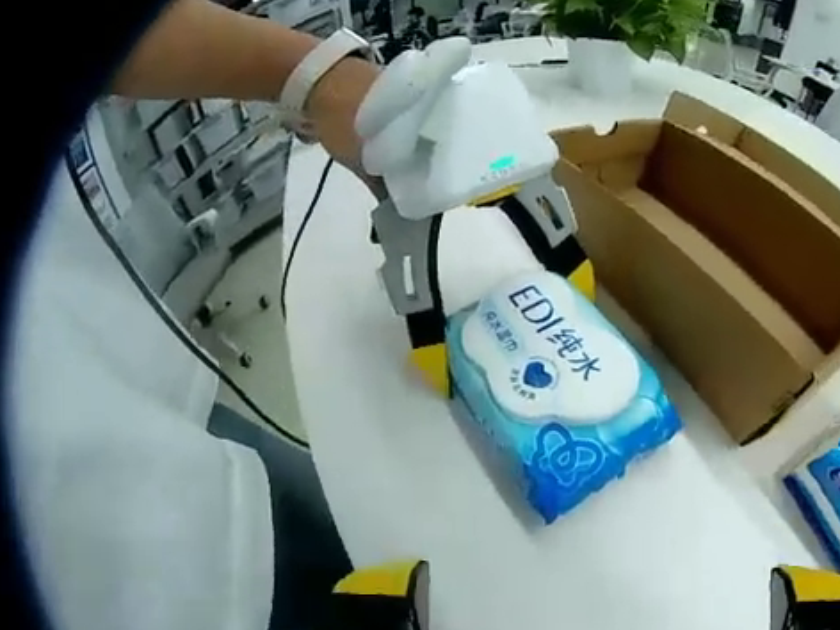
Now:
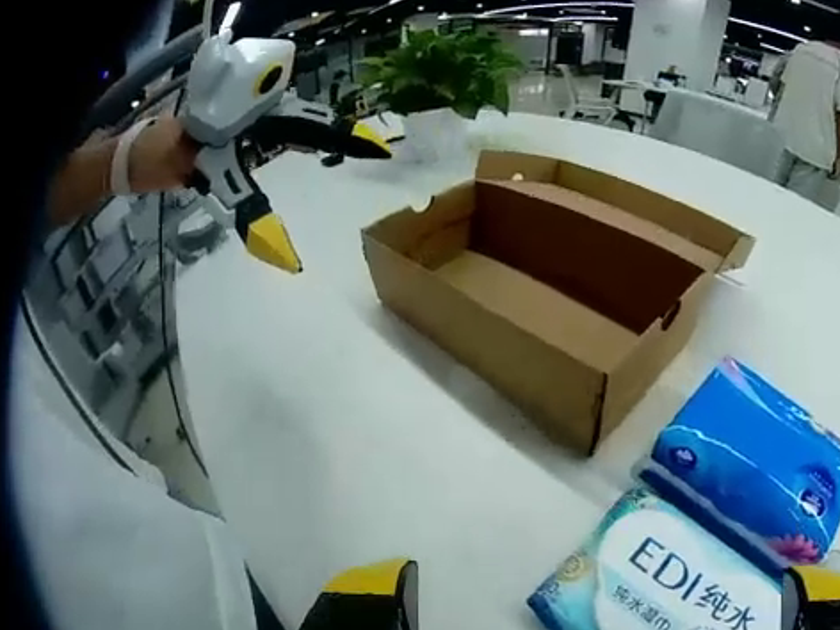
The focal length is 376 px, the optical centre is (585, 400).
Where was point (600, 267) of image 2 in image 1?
[785, 250]
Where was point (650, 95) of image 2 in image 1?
[808, 82]
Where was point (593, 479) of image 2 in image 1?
[734, 467]
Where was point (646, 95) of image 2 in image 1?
[805, 81]
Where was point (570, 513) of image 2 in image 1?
[711, 501]
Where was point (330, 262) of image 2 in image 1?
hidden
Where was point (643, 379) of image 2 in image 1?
[815, 384]
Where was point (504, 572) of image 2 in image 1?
[629, 547]
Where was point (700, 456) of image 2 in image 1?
out of view
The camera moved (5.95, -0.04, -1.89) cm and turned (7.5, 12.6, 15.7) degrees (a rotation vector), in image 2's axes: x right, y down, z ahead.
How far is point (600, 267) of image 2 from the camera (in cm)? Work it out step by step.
Match in image 1: (785, 250)
Lens distortion: too large to triangulate
Estimated depth ≈ 34.4 cm
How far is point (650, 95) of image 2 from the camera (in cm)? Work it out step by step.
Match in image 1: (808, 82)
Lens distortion: too large to triangulate
Estimated depth ≈ 253.7 cm
